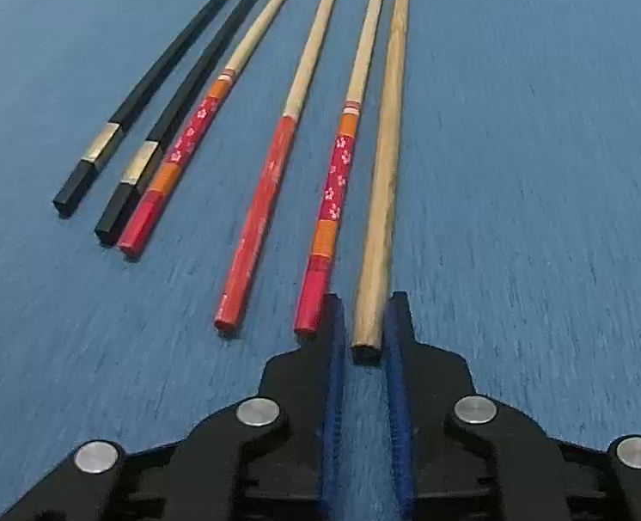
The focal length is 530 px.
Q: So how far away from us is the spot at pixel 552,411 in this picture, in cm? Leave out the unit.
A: 11.1
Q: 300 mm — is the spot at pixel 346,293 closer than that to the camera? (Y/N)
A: Y.
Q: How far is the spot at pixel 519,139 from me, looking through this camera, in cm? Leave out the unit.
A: 16.4
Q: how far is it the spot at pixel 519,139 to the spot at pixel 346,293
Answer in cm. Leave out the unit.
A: 8.1
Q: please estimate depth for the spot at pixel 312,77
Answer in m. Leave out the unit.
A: 0.195
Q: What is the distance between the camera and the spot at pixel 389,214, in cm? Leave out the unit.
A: 14.9
